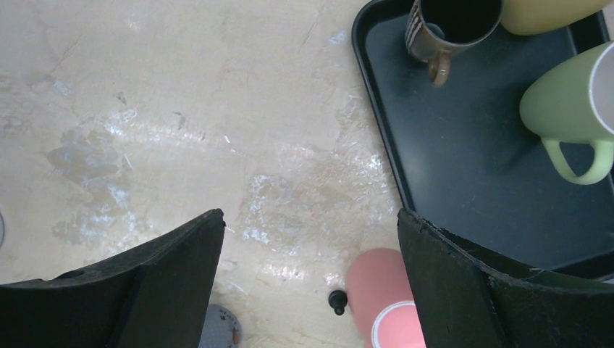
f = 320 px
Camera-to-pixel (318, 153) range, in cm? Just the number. 34.1
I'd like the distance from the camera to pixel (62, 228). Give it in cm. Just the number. 35.3
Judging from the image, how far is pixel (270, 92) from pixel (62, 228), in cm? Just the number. 28.2
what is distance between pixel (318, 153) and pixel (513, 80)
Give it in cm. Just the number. 22.1
